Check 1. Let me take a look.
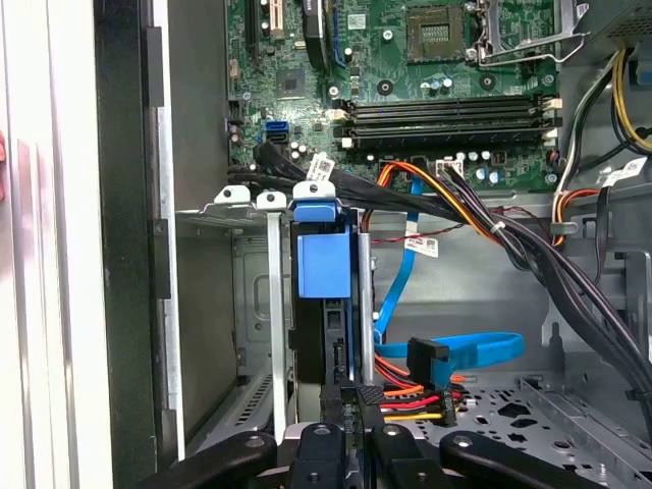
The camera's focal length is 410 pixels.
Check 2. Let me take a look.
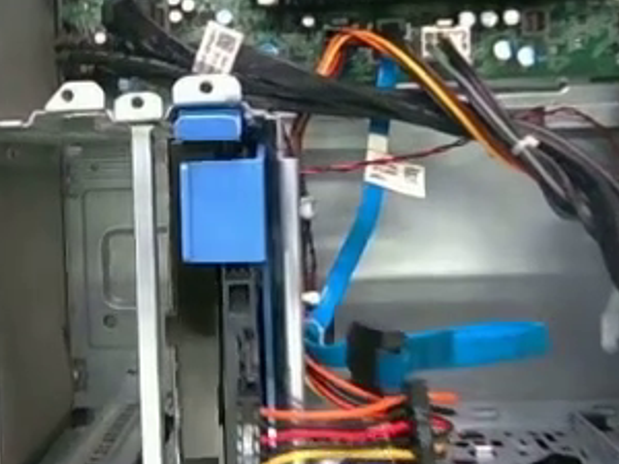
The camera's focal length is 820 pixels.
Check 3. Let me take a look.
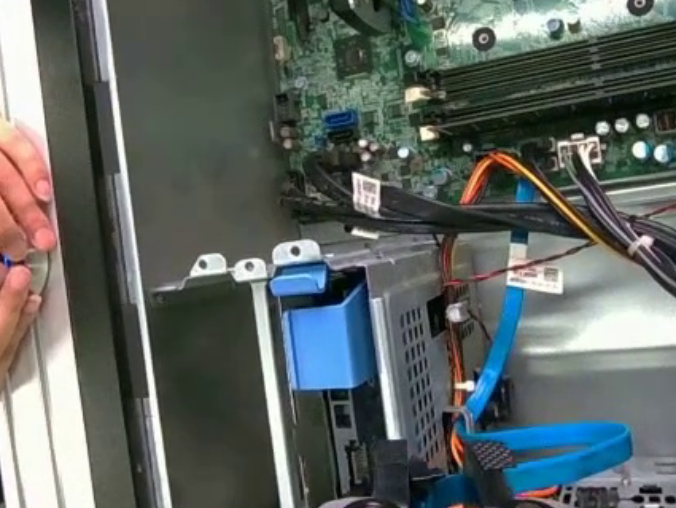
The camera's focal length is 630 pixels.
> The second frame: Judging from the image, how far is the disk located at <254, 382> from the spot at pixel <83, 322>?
16.7 centimetres
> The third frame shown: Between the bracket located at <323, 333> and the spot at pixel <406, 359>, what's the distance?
3.9 centimetres
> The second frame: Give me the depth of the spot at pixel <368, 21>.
33.8 centimetres
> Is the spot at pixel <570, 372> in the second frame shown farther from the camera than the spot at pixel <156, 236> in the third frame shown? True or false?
True
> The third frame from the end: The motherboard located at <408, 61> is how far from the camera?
30.0 centimetres
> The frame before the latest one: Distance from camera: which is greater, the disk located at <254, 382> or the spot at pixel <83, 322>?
The spot at pixel <83, 322>
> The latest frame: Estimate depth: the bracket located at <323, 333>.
20.2 centimetres
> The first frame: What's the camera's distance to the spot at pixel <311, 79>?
30.6 centimetres
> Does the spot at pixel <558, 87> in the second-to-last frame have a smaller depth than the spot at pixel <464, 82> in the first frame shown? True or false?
False
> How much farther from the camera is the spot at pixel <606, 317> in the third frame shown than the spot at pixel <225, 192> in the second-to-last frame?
10.3 centimetres
